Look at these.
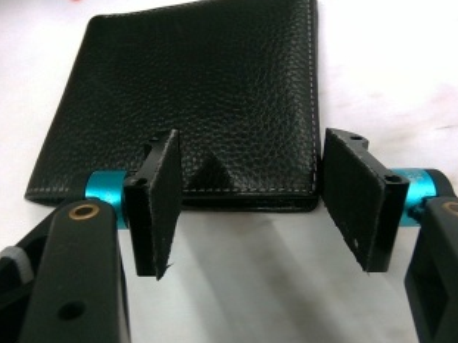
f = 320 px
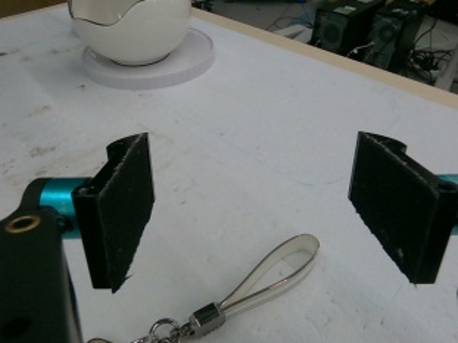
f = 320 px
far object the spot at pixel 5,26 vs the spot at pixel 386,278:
the spot at pixel 5,26
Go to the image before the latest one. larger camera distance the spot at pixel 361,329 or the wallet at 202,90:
the wallet at 202,90
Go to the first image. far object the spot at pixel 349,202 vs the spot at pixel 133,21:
the spot at pixel 133,21
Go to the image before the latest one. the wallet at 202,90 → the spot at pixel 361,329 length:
95 mm
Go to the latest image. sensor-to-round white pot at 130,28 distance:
323 mm
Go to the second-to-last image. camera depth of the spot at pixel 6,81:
186 mm
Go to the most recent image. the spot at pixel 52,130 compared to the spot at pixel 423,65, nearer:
the spot at pixel 52,130
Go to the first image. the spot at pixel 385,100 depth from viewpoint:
117 mm
